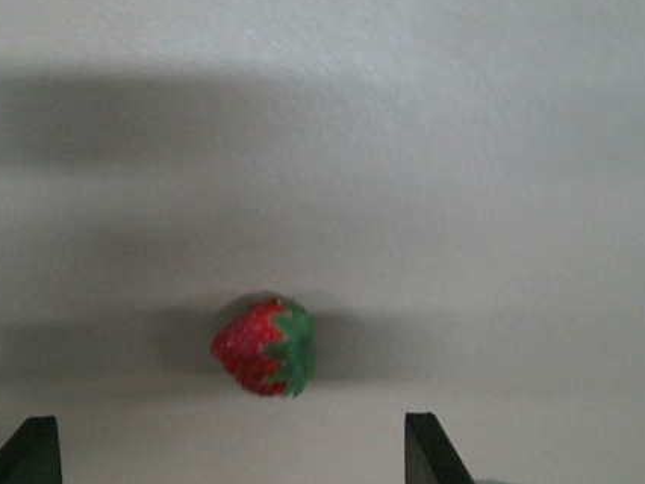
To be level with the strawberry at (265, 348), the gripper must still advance 2.8 centimeters.
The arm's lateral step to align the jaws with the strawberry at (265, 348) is 0.9 centimeters to the right.
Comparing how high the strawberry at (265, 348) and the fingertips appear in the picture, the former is higher.
